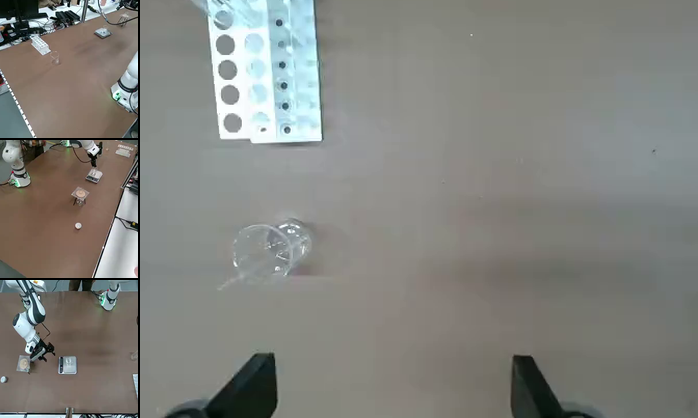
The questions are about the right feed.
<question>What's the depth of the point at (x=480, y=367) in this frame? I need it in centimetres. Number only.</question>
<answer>60.6</answer>
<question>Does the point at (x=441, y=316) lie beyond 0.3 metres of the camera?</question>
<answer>Yep.</answer>
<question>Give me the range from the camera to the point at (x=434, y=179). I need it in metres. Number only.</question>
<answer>0.584</answer>
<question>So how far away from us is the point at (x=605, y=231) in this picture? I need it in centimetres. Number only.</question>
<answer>58.4</answer>
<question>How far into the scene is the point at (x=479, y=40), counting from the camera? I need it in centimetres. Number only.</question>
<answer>56.6</answer>
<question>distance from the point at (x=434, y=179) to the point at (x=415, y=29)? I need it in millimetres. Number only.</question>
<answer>207</answer>
